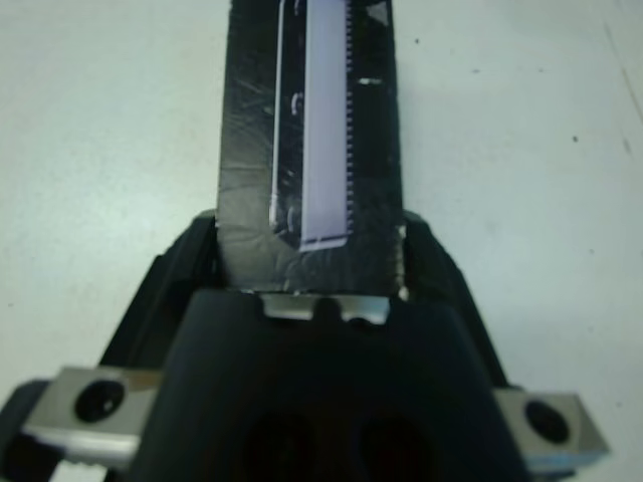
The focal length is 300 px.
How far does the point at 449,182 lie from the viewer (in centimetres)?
12.5

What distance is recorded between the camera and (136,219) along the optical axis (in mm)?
105

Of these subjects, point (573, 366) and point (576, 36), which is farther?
point (576, 36)

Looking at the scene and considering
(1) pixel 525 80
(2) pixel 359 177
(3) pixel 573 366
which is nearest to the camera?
(2) pixel 359 177

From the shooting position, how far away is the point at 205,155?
4.43 inches

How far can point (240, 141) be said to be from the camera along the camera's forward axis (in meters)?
0.095

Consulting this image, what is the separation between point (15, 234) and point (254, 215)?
0.083 meters

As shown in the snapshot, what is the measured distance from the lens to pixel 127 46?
11.5 cm

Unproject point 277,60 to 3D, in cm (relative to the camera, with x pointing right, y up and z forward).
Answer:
(-0.9, 6.1, 9.9)

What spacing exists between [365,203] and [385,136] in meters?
0.024

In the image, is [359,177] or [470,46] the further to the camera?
[470,46]

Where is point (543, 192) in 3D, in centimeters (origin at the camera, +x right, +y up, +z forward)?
(10.7, 2.2, 13.1)

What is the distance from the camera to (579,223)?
13.2 centimetres

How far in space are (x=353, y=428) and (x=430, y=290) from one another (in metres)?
0.045

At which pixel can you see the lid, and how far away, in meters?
(322, 122), 0.096 meters

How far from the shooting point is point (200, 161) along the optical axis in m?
0.112

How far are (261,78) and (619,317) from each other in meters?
0.180

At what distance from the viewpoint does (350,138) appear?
95 millimetres
